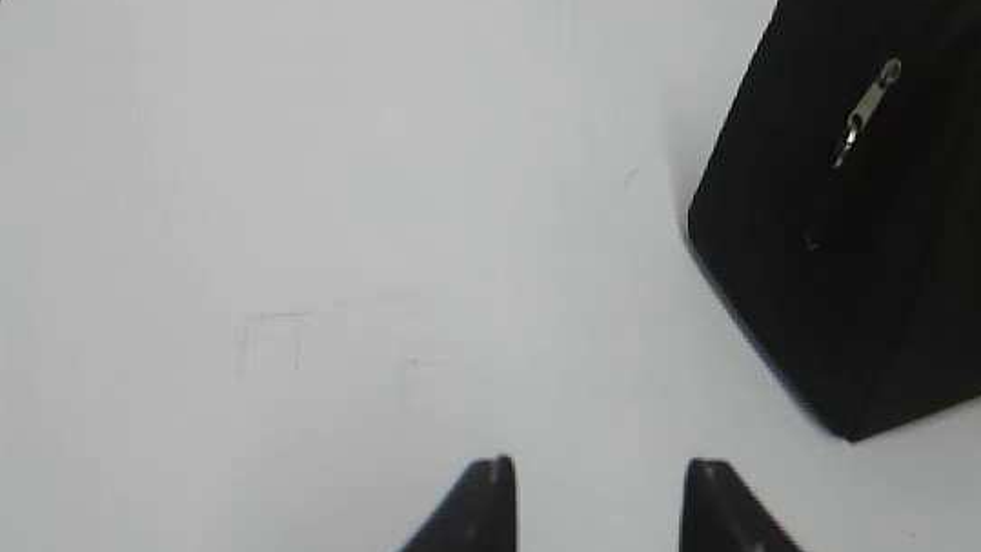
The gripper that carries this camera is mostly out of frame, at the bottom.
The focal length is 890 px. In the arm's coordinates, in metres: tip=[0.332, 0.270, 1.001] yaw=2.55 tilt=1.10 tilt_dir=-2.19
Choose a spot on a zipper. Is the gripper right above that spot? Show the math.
Zipper: at (865, 112)
Going straight down, the gripper lands: below the image
Offset right in the image ~ 0.108 m
Offset up in the image ~ 0.228 m
Image right, in the arm's axes = (cos(yaw), sin(yaw)) = (cos(2.55), sin(2.55)) = (-0.830, 0.558)
Image up, in the arm's axes = (-sin(yaw), cos(yaw)) = (-0.558, -0.830)
Move = offset right * image right + offset up * image up = 0.108 * (-0.830, 0.558) + 0.228 * (-0.558, -0.830) = (-0.217, -0.129) m
Target = tip + move = (0.332, 0.270) + (-0.217, -0.129) = (0.115, 0.141) m
Distance to move = sqrt((-0.217)**2 + (-0.129)**2) = 0.252 m
Lined up (within 0.02 m)? 0.252 >= 0.02, so no
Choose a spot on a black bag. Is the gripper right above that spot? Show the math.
Black bag: at (907, 223)
Going straight down, the gripper lands: below the image
Offset right in the image ~ 0.128 m
Offset up in the image ~ 0.199 m
Image right, in the arm's axes = (cos(yaw), sin(yaw)) = (cos(2.55), sin(2.55)) = (-0.830, 0.558)
Image up, in the arm's axes = (-sin(yaw), cos(yaw)) = (-0.558, -0.830)
Move = offset right * image right + offset up * image up = 0.128 * (-0.830, 0.558) + 0.199 * (-0.558, -0.830) = (-0.217, -0.094) m
Target = tip + move = (0.332, 0.270) + (-0.217, -0.094) = (0.115, 0.176) m
Distance to move = sqrt((-0.217)**2 + (-0.094)**2) = 0.236 m
Lined up (within 0.02 m)? 0.236 >= 0.02, so no
